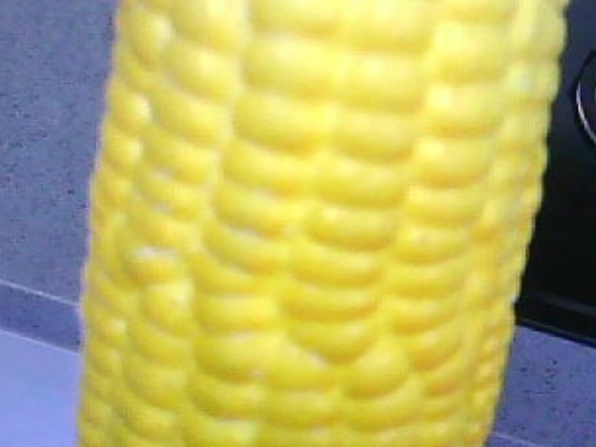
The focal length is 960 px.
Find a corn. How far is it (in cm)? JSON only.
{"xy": [314, 187], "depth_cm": 7.9}
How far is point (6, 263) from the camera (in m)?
0.52
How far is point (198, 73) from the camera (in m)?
0.08
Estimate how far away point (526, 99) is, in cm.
8.3
